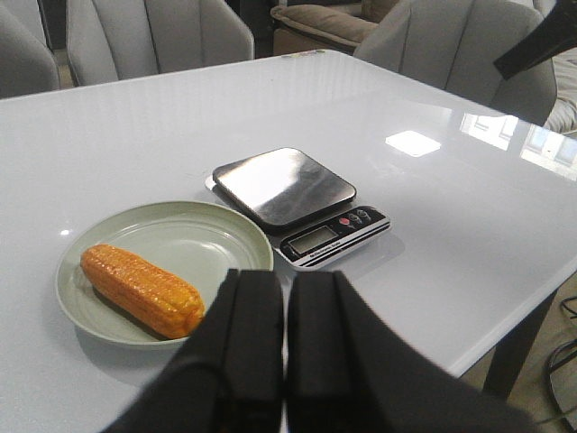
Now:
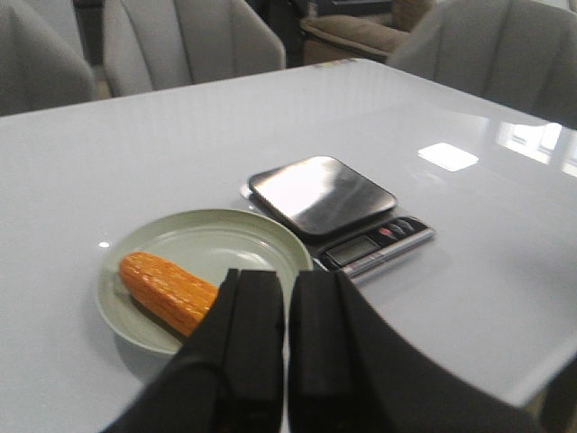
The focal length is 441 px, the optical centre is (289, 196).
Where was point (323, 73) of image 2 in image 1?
[291, 64]
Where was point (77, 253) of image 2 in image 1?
[38, 245]
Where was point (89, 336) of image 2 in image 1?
[50, 328]
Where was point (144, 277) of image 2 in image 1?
[108, 268]
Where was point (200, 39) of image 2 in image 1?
[167, 26]
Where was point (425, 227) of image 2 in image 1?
[383, 217]
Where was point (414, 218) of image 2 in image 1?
[372, 208]
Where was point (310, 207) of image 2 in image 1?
[273, 198]
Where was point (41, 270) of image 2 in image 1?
out of view
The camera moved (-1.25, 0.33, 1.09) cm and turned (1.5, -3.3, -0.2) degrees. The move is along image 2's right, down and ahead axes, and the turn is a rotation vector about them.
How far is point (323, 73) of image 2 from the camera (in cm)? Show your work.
Same point in image 1: (291, 64)
Lens distortion: small
Without the rotation = (291, 64) rotated by (-1.5, 3.3, 0.2) degrees = (317, 76)
Shift in x = 317 − 323 = -6 px, too small to triangulate
Depth by eye ≈ 106.0 cm
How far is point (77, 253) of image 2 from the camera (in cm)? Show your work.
Same point in image 1: (38, 245)
Lens distortion: small
Without the rotation = (38, 245) rotated by (-1.5, 3.3, 0.2) degrees = (70, 254)
Shift in x = 70 − 77 = -7 px, too small to triangulate
Depth by eye ≈ 47.7 cm
